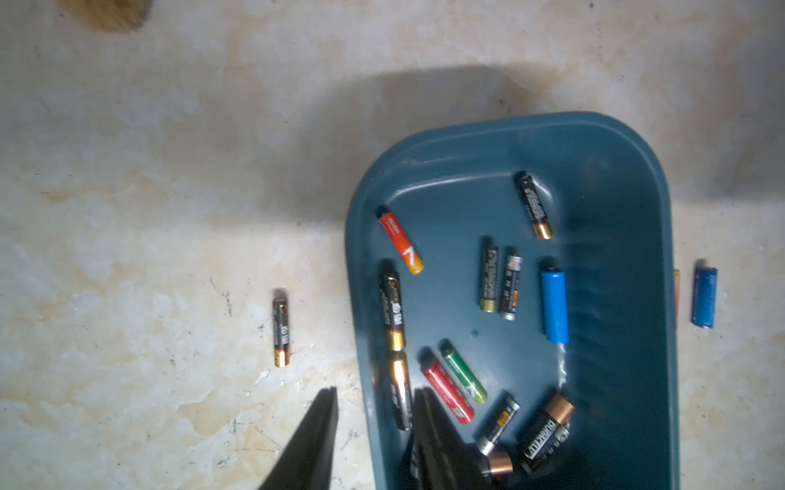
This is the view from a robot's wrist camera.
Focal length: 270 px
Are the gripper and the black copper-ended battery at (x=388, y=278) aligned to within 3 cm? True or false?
True
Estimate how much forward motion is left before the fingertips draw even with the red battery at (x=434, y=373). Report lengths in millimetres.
Roughly 69 mm
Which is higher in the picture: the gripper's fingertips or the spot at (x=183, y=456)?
The gripper's fingertips
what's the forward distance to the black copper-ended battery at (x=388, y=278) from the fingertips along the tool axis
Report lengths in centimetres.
Roughly 9.2 cm
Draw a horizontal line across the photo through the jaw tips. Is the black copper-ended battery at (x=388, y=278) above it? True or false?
True
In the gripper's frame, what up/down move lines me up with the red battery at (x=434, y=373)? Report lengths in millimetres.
Down: 71 mm
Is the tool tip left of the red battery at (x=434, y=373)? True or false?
True
